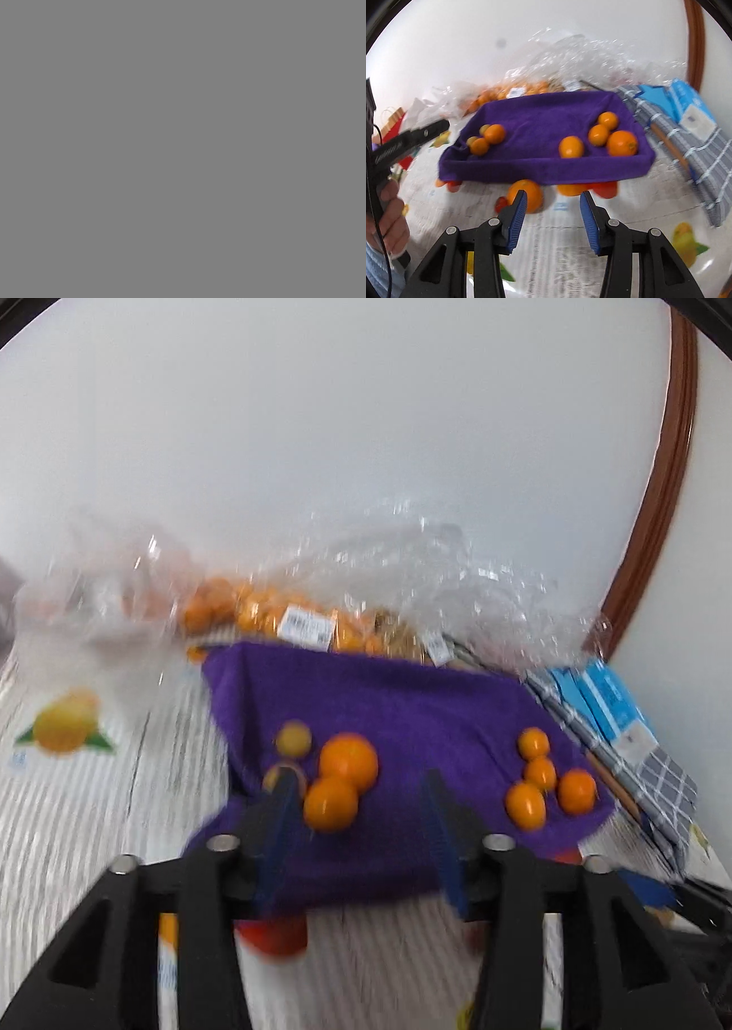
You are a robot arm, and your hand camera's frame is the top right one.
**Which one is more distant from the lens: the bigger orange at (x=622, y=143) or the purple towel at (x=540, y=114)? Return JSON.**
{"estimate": "purple towel"}

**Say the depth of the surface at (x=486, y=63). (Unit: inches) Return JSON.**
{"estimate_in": 16.8}

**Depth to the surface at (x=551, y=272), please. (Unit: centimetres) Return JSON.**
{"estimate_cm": 11.1}

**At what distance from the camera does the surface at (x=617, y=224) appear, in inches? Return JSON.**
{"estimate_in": 2.7}

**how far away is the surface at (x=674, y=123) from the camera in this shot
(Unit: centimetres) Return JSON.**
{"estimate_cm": 19.3}

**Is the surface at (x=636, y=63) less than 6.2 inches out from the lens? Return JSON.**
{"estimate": false}

